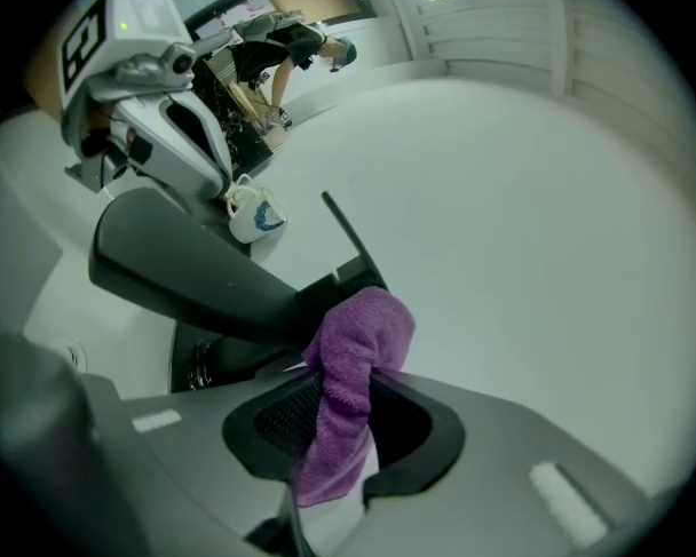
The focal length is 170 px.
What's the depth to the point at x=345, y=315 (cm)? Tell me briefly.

The z-distance from the camera to the point at x=345, y=315 is 10.2 centimetres.

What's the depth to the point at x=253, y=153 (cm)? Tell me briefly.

The z-distance from the camera to the point at x=253, y=153 is 58.1 centimetres.

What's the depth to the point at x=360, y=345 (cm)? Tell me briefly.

The z-distance from the camera to the point at x=360, y=345 is 9.5 centimetres.

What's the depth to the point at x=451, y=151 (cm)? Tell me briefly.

The z-distance from the camera to the point at x=451, y=151 is 26.0 centimetres.

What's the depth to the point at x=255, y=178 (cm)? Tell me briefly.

The z-distance from the camera to the point at x=255, y=178 is 59.2 centimetres.

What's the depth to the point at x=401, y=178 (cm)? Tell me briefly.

The z-distance from the camera to the point at x=401, y=178 is 26.5 centimetres.

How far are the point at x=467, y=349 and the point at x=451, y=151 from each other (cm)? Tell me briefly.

Taking depth into account, the point at x=467, y=349 and the point at x=451, y=151 are 34.9 centimetres apart.

